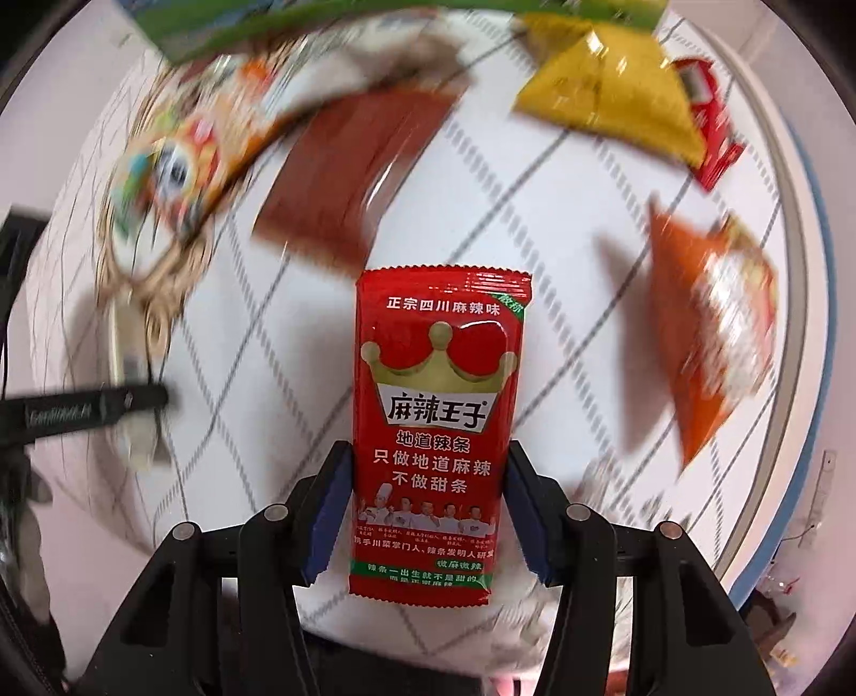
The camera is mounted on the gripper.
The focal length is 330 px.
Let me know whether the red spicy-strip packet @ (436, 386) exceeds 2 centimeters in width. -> Yes.
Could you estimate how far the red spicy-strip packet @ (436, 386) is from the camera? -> 9.4 centimeters.
